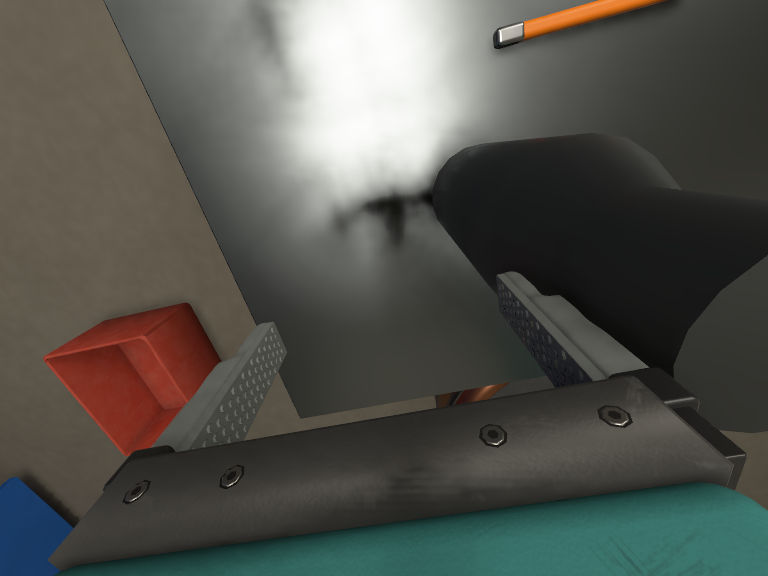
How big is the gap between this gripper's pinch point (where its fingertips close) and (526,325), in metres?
0.07

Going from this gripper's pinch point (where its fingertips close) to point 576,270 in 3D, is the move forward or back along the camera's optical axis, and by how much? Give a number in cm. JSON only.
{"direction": "back", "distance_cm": 4.0}

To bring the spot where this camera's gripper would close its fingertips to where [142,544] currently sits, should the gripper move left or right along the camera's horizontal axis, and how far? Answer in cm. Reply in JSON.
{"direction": "left", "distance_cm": 4.1}

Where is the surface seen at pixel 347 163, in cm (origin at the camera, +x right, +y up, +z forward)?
(-3.8, 13.0, 31.5)

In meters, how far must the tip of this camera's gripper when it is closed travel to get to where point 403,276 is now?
0.22

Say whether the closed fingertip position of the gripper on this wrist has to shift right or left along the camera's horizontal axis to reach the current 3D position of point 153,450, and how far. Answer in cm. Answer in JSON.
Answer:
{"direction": "left", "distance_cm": 6.4}

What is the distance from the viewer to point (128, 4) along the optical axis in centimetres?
26.4

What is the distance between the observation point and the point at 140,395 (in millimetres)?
1180

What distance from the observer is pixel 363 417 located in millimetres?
1300

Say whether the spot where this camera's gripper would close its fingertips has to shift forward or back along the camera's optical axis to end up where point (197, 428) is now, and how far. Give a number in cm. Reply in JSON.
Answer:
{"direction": "back", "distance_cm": 5.8}

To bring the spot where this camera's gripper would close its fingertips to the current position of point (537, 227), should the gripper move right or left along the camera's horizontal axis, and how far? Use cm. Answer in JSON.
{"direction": "right", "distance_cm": 6.7}

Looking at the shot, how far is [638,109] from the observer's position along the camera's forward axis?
295 mm

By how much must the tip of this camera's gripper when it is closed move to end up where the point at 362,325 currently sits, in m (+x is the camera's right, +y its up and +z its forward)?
(-0.029, -0.035, 0.243)

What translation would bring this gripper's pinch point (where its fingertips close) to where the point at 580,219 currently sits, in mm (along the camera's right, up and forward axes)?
(76, 41, -33)

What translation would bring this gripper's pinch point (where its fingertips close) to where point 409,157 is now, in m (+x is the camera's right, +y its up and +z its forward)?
(0.026, 0.149, 0.161)

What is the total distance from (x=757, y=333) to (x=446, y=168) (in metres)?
0.26

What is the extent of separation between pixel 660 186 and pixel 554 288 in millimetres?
52

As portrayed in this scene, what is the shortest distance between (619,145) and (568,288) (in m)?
0.08

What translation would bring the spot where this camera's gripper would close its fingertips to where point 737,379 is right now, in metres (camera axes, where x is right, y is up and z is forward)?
(0.089, -0.009, -0.076)

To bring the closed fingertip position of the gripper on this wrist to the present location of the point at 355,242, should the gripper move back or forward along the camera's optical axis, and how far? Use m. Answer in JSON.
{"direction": "forward", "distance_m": 0.198}
